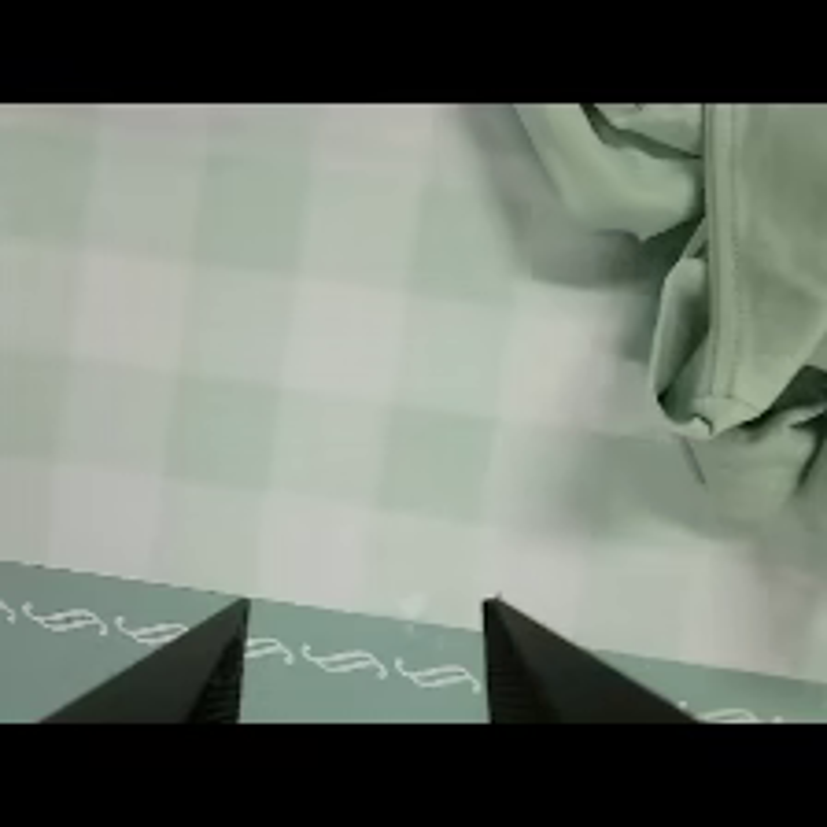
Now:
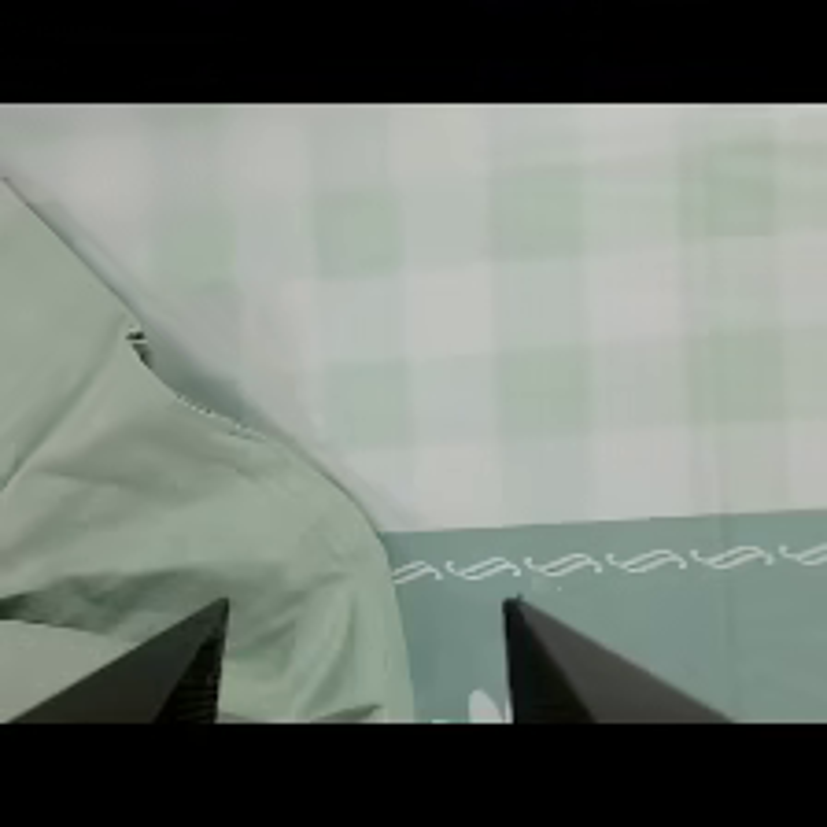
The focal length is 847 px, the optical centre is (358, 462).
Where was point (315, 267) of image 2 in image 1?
[410, 281]
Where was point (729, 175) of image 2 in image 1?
out of view
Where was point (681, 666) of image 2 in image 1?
out of view
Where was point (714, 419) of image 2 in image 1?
out of view
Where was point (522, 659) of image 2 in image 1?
on the gripper
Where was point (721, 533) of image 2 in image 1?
out of view
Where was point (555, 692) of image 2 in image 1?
on the gripper
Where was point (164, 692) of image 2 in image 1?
on the gripper
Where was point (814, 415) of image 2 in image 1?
out of view
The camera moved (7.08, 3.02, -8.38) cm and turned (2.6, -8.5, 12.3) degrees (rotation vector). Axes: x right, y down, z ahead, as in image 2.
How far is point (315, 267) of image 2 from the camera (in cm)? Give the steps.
Match in image 1: (410, 281)
Lens distortion: small
Corrected for the turn = (410, 281) rotated by (-2.6, 8.5, -12.3) degrees = (500, 297)
Shift in x = 500 − 315 = 185 px
Pixels from centre = 500 − 358 = 142 px
Depth = (focal length × move right − pixels from centre × move ahead) / shift = (847 × 7.08 − 142 × (-8.38)) / 185 = (5996.76 − (-1189.96)) / 185 = 7186.72 / 185 = 38.8 cm
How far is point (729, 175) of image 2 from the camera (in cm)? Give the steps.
Match in image 1: out of view, so can't triangulate
Estimated depth ≈ 35.9 cm
